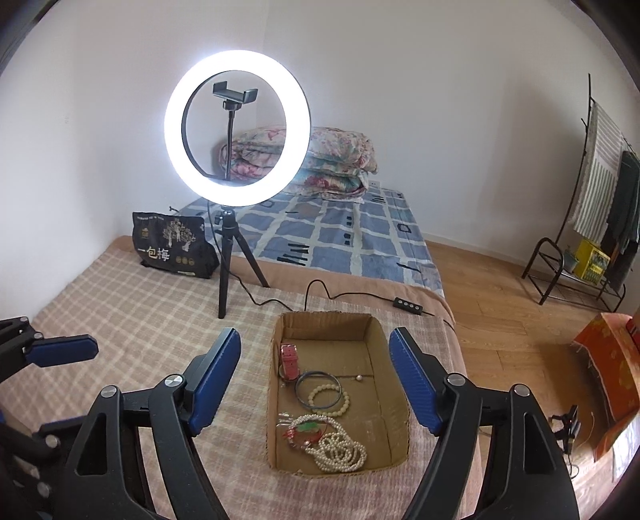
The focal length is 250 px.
- Out of the spot at pixel 430,442 and the spot at pixel 354,475, which is closer in?
- The spot at pixel 354,475.
- At what distance from the camera does the cardboard box located at 400,403 appear, in m?
- 0.28 m.
- What is the Euclidean distance between the spot at pixel 419,333 and the spot at pixel 335,193, in m?
- 0.82 m.
- How far back from the lens is the spot at pixel 419,333, in m?
- 0.46 m.
- what is distance of the spot at pixel 470,205 to the camera
Use m.
- 1.42 m.
- Where along the depth axis is the spot at pixel 335,193, counting from the camera, in m?
- 1.11 m.
- Give the 3D distance separating the spot at pixel 354,475 and the cardboard box located at 400,403. Use m.
- 0.12 m.
